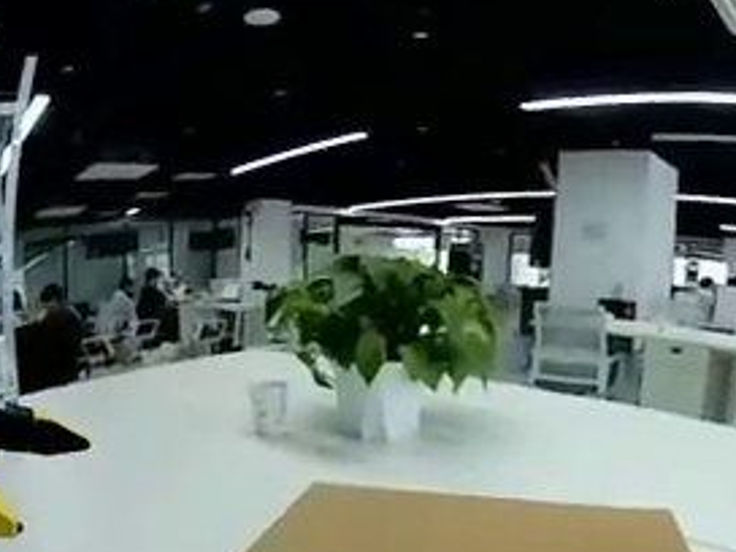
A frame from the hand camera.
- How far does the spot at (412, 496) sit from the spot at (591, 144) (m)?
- 5.89 meters.
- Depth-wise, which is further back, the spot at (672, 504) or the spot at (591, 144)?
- The spot at (591, 144).
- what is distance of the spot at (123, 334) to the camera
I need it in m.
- 5.40 meters.
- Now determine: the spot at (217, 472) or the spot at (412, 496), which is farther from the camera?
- The spot at (217, 472).
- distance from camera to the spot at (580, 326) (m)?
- 3.36 meters.
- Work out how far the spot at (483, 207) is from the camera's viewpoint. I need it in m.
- 6.05 meters.
